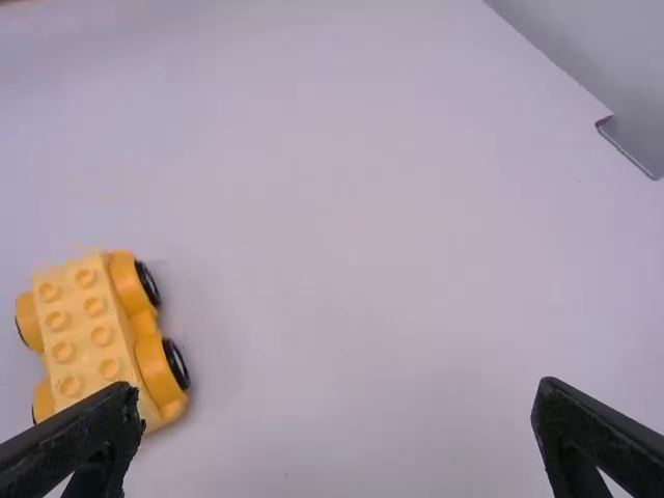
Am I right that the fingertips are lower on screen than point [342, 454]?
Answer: No.
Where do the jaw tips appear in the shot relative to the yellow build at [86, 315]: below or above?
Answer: Below.
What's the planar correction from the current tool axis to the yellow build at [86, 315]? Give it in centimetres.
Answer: Left by 11.0cm / down by 3.0cm.
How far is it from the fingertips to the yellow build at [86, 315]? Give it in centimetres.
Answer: 13.9cm.
